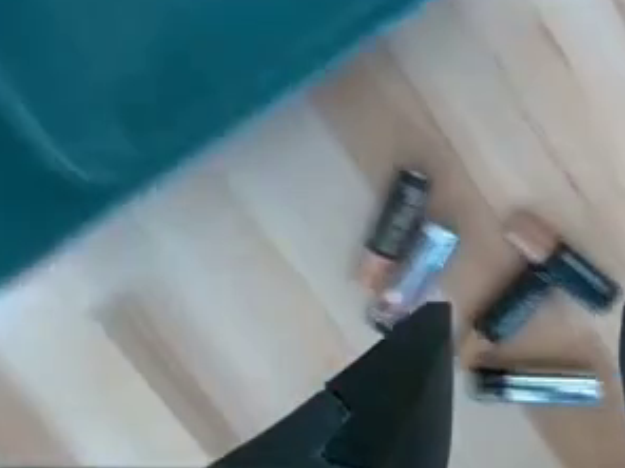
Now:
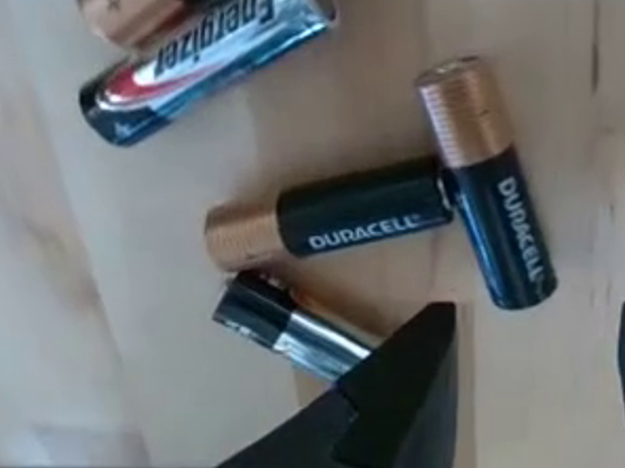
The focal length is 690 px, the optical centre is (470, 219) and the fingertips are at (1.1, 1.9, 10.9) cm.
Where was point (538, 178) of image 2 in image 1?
[581, 247]
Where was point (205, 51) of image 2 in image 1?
[411, 273]
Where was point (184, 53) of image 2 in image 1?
[401, 279]
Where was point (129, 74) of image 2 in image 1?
[383, 299]
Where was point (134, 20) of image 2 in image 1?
[375, 276]
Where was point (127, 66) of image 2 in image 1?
[381, 296]
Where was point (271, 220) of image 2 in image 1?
[475, 333]
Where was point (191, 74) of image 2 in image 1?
[410, 286]
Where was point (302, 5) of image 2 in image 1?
[444, 233]
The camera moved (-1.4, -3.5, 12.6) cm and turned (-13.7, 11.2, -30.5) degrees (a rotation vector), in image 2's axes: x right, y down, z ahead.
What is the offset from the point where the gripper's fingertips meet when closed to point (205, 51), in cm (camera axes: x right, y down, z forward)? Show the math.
Same point in image 1: (411, 273)
Lens distortion: small
With the camera's turn undone = (411, 273) rotated by (13.7, -11.2, 30.5) degrees = (299, 37)
Shift in x = 299 − 205 = 94 px
Pixels from centre = 299 − 470 = -171 px
Depth = (focal length × move right − pixels from centre × move ahead) / shift = (690 × (-1.4) − (-171) × 12.6) / 94 = (-966 − (-2154.6)) / 94 = 1188.6 / 94 = 12.6 cm
Right of the camera = (x − centre x) × depth / focal length = (205 − 470) × 12.6 / 690 = -4.8 cm
Down from the camera = (y − centre y) × depth / focal length = (51 − 219) × 12.6 / 690 = -3.1 cm
From the fingertips = (right, down, depth) − fingertips = (-4.8, -3.1, 12.6) − (1.1, 1.9, 10.9) = (-5.9, -5.0, 1.7) cm
Between the fingers? no
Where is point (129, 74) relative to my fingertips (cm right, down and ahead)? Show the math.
Same point in image 1: (383, 299)
Lens distortion: small
With the camera's turn undone = (383, 299) rotated by (13.7, -11.2, 30.5) degrees = (259, 45)
Shift in x = 259 − 129 = 130 px
Pixels from centre = 259 − 470 = -211 px
Depth = (focal length × move right − pixels from centre × move ahead) / shift = (690 × (-1.4) − (-211) × 12.6) / 130 = (-966 − (-2658.6)) / 130 = 1692.6 / 130 = 13.0 cm
Right of the camera = (x − centre x) × depth / focal length = (129 − 470) × 13.0 / 690 = -6.4 cm
Down from the camera = (y − centre y) × depth / focal length = (74 − 219) × 13.0 / 690 = -2.7 cm
From the fingertips = (right, down, depth) − fingertips = (-6.4, -2.7, 13.0) − (1.1, 1.9, 10.9) = (-7.5, -4.6, 2.1) cm
Between the fingers? no
